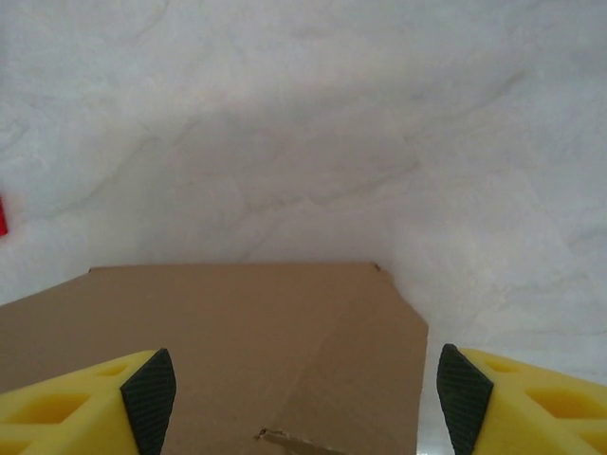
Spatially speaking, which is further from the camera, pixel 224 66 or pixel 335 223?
pixel 224 66

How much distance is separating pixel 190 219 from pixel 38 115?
0.875ft

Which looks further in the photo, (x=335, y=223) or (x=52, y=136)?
(x=52, y=136)

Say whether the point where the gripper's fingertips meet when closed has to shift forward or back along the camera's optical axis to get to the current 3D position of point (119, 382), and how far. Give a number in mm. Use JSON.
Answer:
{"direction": "back", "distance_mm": 21}

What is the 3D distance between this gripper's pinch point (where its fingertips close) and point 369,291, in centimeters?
15.5

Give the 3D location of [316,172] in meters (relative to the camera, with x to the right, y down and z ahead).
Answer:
(0.015, -0.049, 0.324)

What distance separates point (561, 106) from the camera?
0.262 metres

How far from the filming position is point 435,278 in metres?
0.285

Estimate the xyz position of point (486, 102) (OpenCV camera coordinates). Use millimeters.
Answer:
(141, -95, 279)

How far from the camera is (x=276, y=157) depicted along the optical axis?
1.110ft

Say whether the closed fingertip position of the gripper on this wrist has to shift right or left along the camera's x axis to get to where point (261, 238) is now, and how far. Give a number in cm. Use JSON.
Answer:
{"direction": "left", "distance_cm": 3.6}

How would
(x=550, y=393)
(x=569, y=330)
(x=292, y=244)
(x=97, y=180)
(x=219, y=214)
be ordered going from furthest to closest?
1. (x=97, y=180)
2. (x=219, y=214)
3. (x=292, y=244)
4. (x=569, y=330)
5. (x=550, y=393)

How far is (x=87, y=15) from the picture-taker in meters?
0.435

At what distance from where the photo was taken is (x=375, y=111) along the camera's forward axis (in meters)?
0.309

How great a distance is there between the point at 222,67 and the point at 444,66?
0.205 meters

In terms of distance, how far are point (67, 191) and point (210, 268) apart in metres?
0.232

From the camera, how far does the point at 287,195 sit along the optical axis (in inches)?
13.08

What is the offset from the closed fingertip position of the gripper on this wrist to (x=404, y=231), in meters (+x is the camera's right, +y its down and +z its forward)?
(0.082, -0.033, 0.202)

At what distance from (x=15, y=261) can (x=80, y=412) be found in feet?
1.651

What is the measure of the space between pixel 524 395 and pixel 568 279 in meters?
0.239

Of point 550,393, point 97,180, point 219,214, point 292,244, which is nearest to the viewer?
point 550,393

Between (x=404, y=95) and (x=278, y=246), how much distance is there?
0.542 feet

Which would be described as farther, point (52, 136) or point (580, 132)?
point (52, 136)

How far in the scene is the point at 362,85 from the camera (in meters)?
0.313

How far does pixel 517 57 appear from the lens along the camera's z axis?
0.896 feet

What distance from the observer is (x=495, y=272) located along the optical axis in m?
0.271

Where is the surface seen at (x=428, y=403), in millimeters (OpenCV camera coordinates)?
(98, 133, 282)
